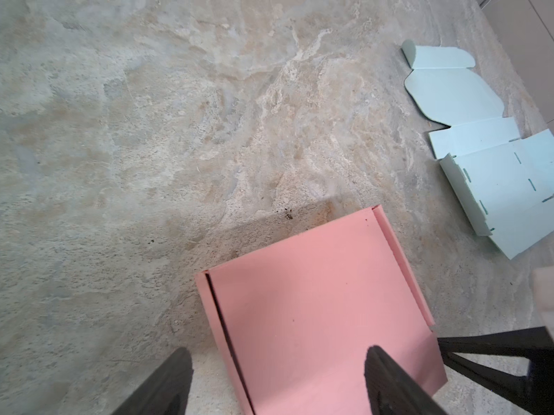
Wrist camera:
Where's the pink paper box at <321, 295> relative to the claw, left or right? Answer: right
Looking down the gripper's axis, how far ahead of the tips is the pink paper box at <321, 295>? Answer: 6.2 cm
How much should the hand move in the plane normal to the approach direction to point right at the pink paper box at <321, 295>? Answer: 3.1 cm right, 2.6 cm down
